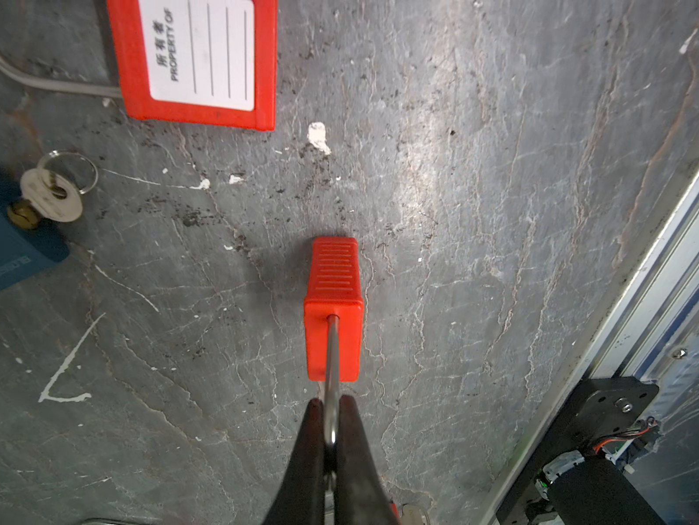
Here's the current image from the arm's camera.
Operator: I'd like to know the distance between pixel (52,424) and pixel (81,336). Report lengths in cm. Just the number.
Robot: 6.6
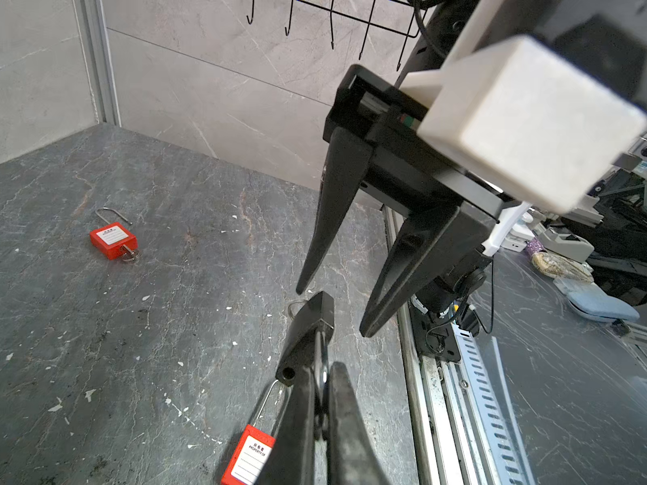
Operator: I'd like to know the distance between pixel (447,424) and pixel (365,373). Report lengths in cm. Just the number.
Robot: 11.6
